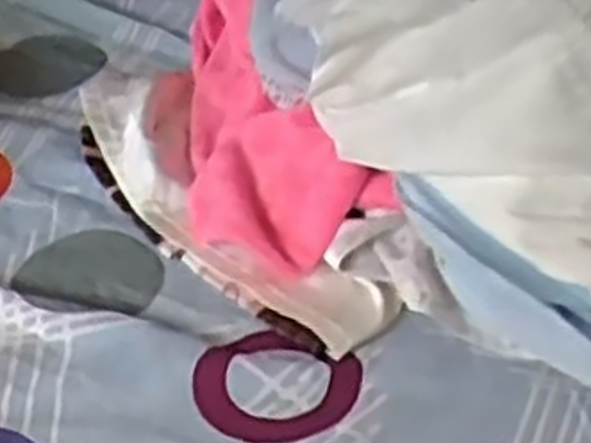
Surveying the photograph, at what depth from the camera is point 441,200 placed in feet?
2.223

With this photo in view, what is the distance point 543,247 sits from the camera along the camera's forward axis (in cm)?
63.8

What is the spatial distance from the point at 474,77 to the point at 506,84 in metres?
0.022

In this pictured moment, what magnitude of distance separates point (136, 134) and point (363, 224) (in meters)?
0.187

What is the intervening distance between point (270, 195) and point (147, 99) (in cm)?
12.2

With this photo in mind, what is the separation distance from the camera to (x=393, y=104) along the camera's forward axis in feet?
2.203

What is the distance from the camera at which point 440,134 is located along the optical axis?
653 millimetres

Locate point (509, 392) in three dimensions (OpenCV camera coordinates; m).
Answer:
(0.121, 0.097, 0.672)

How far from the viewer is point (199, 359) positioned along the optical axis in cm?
67.8

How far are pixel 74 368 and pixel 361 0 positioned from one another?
0.270 m

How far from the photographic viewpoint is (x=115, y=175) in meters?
0.799

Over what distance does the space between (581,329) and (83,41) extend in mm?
467

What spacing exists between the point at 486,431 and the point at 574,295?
0.089 m

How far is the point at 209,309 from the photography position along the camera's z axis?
2.347ft

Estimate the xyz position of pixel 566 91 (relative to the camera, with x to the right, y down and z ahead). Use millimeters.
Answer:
(145, -70, 643)

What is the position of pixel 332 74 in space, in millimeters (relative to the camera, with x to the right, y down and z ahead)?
(22, -88, 697)

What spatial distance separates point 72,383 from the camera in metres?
0.661

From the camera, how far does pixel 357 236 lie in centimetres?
71.2
